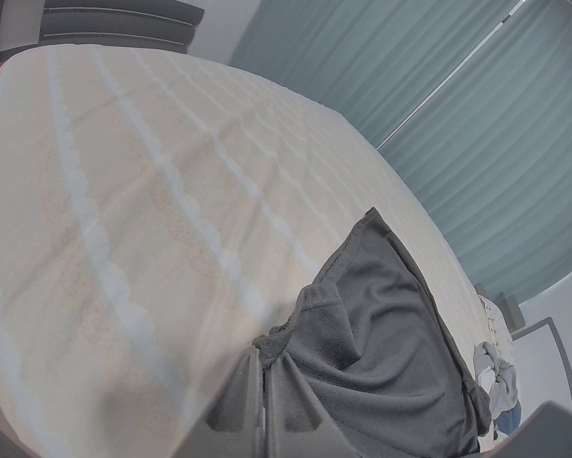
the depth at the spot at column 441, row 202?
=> 127.9 centimetres
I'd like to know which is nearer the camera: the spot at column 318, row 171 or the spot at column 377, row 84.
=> the spot at column 318, row 171
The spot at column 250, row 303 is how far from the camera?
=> 13.7 centimetres
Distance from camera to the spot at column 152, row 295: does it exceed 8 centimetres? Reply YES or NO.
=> YES
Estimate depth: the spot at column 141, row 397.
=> 6.6 centimetres
